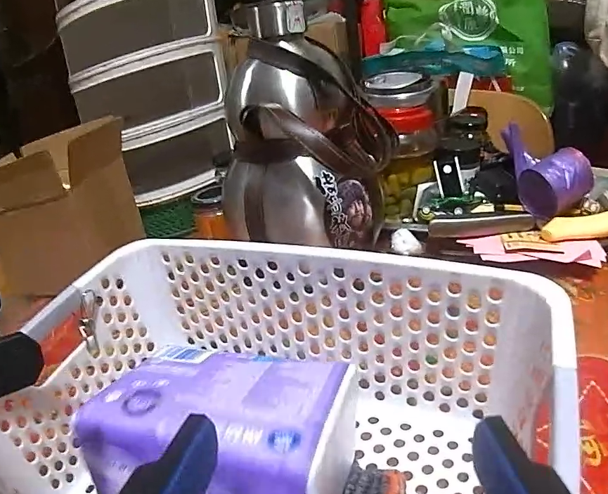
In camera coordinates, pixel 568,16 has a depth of 78.9 cm.
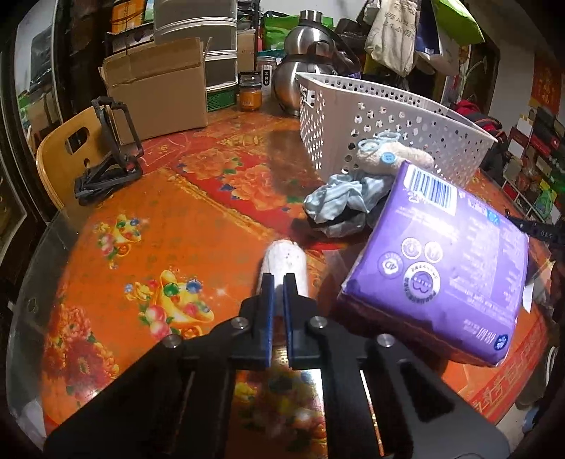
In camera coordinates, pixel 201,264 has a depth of 17.6 cm.
